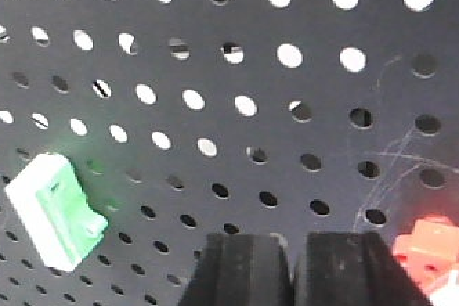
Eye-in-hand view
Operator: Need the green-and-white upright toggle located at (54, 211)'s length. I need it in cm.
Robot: 3.9cm
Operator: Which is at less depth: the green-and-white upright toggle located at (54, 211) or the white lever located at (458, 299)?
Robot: the white lever
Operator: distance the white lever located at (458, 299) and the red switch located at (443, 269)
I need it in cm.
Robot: 0.8cm
